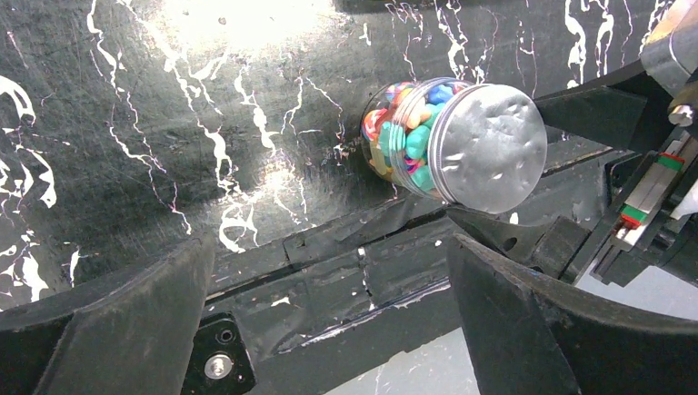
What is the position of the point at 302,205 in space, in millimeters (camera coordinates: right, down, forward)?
(-36, 6, 299)

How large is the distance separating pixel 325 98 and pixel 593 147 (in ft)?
1.006

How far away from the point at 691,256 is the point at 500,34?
243 millimetres

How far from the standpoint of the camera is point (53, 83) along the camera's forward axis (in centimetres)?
22.0

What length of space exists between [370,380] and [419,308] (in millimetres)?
81

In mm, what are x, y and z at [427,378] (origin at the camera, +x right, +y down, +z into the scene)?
(77, 179, 389)

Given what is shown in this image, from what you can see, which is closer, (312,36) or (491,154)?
(491,154)

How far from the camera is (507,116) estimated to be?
0.249m

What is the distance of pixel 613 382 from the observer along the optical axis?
64 millimetres

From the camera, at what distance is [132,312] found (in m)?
0.090

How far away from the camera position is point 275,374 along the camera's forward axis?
0.320 meters

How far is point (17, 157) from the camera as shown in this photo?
220 mm

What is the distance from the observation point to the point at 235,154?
271 millimetres

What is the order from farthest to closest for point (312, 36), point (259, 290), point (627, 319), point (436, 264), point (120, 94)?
1. point (436, 264)
2. point (259, 290)
3. point (312, 36)
4. point (120, 94)
5. point (627, 319)

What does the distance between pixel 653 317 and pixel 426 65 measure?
10.78 inches

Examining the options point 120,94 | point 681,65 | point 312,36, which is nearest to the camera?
point 681,65

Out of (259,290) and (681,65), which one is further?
(259,290)

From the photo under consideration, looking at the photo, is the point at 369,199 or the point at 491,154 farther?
the point at 369,199

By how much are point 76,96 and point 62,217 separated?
75mm

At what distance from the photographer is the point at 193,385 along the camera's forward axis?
0.958 ft

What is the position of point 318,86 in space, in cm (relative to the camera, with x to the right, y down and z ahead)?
(-2.2, -8.1, 28.5)

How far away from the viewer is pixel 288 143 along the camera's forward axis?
0.285 m

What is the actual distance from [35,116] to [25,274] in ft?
0.322
